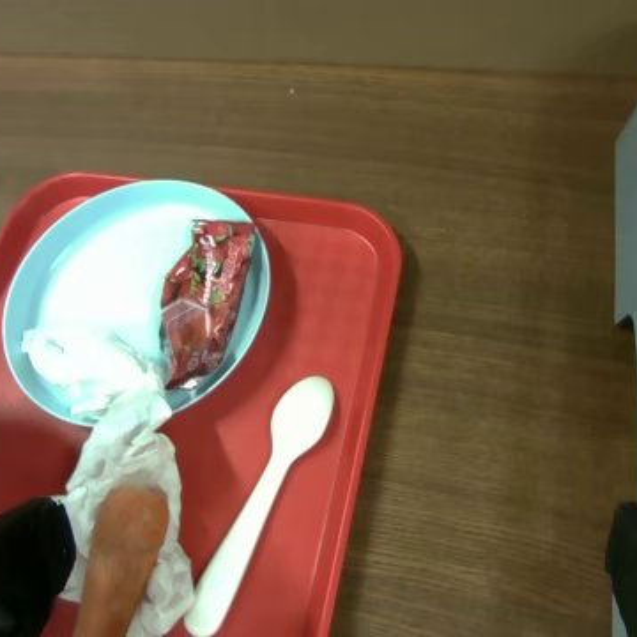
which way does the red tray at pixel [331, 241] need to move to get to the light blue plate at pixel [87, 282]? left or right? left
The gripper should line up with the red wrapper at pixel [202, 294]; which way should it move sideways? left
